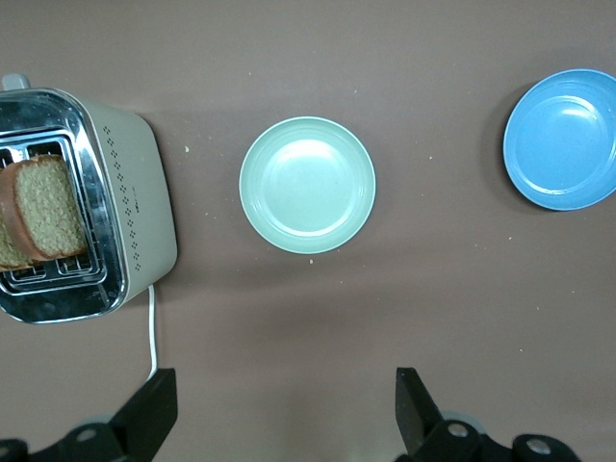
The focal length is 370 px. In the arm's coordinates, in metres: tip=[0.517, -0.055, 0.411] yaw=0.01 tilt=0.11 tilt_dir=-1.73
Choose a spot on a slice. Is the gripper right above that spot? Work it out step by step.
Slice: at (37, 201)
Going straight down, the gripper lands at: (309, 221)
Gap right in the picture ≈ -0.264 m
Gap up in the picture ≈ 0.058 m
Picture right, in the arm's axes = (cos(yaw), sin(yaw)) = (cos(0.01), sin(0.01)) = (1.000, 0.010)
Picture up, in the arm's axes = (-sin(yaw), cos(yaw)) = (-0.010, 1.000)
Move = gap right × picture right + gap up × picture up = -0.264 × (1.000, 0.010) + 0.058 × (-0.010, 1.000) = (-0.265, 0.055) m
Target = tip + move = (0.517, -0.055) + (-0.265, 0.055) = (0.252, 0.000) m
Length of the move = √((-0.265)² + 0.055²) = 0.271 m
Lined up (within 0.02 m)? 0.271 ≥ 0.02, so no
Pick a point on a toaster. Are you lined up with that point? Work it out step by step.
Toaster: at (106, 143)
Going straight down, the gripper lands at: (309, 221)
Gap right in the picture ≈ -0.218 m
Gap up in the picture ≈ 0.115 m
Picture right, in the arm's axes = (cos(yaw), sin(yaw)) = (cos(0.01), sin(0.01)) = (1.000, 0.010)
Picture up, in the arm's axes = (-sin(yaw), cos(yaw)) = (-0.010, 1.000)
Move = gap right × picture right + gap up × picture up = -0.218 × (1.000, 0.010) + 0.115 × (-0.010, 1.000) = (-0.219, 0.113) m
Target = tip + move = (0.517, -0.055) + (-0.219, 0.113) = (0.298, 0.058) m
Length of the move = √((-0.219)² + 0.113²) = 0.246 m
Lined up (within 0.02 m)? 0.246 ≥ 0.02, so no
